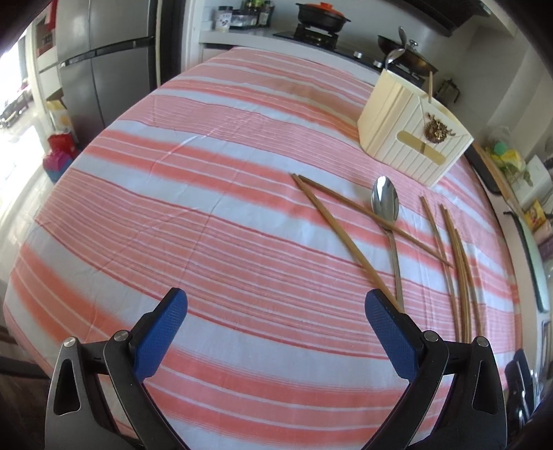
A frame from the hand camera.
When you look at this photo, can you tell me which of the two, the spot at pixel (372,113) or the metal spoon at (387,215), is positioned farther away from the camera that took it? the spot at pixel (372,113)
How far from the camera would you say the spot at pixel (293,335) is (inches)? 5.5 in
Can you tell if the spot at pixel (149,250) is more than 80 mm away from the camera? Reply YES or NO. YES
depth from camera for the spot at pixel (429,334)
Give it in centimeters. 6.2 cm
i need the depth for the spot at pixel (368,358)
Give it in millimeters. 138 mm
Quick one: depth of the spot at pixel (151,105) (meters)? 0.255 m
